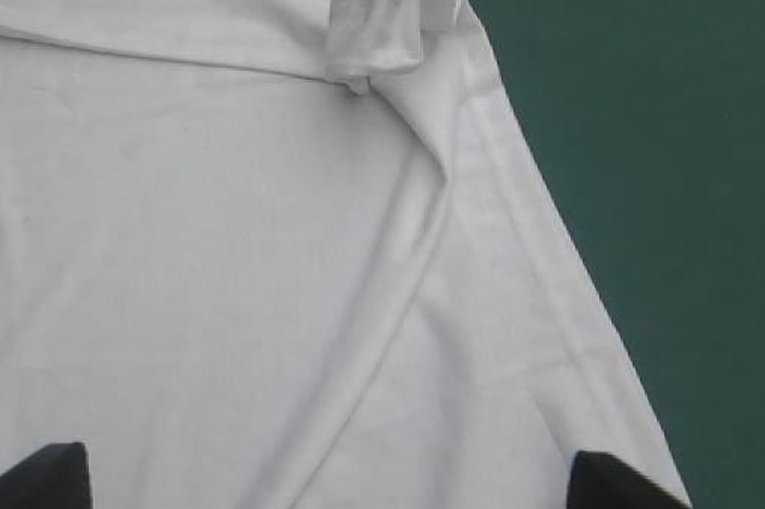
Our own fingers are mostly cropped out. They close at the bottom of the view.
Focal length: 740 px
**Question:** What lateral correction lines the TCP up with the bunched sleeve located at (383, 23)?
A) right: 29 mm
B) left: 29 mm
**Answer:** A

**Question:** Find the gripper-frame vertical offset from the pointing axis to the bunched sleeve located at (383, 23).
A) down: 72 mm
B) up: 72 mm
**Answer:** B

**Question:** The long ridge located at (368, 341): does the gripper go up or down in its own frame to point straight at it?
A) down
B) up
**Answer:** A

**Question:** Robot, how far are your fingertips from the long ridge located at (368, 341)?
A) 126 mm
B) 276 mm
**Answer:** B

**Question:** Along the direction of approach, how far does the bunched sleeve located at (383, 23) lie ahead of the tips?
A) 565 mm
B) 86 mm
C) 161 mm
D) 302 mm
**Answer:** D

